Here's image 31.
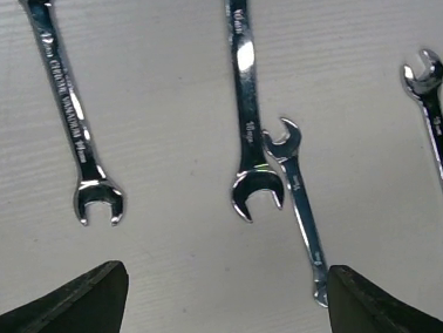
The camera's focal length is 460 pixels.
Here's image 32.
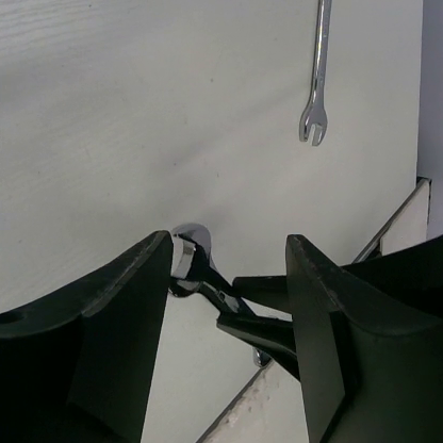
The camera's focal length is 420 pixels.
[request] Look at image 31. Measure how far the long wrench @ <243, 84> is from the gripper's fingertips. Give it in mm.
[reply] around 156 mm
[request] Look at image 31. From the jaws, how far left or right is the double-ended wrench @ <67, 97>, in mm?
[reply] left 93 mm
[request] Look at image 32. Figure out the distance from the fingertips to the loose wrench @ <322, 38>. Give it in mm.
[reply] around 276 mm
